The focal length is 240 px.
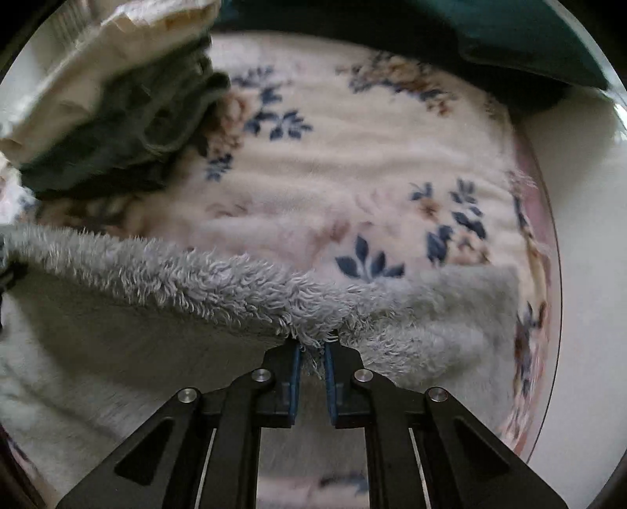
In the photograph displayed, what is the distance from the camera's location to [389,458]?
4.0 cm

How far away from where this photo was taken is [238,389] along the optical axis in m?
0.063

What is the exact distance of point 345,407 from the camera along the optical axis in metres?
0.061

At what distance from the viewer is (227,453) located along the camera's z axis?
1.56 inches

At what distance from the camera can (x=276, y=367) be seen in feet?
0.253

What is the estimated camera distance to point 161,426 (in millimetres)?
45
